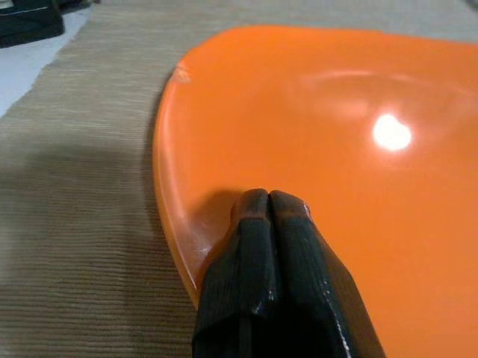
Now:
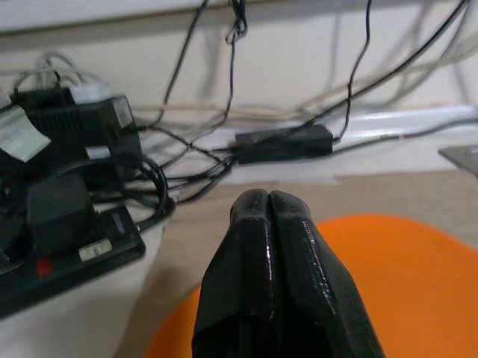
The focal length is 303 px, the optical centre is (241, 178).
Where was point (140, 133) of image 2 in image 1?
out of view
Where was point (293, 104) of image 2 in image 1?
out of view
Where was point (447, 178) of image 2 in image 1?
out of view
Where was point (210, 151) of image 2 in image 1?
out of view
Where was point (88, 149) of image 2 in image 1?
out of view
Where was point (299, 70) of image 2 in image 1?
out of view
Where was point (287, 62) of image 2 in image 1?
out of view
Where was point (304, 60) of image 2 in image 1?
out of view
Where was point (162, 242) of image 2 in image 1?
[88, 21]
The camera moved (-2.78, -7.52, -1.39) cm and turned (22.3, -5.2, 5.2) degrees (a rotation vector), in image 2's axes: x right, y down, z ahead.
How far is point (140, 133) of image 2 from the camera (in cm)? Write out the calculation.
Same point in image 1: out of view, so can't triangulate
Depth by eye: about 46.6 cm
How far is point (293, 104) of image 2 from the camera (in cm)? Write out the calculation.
Same point in image 1: out of view, so can't triangulate
Depth by eye: about 45.4 cm
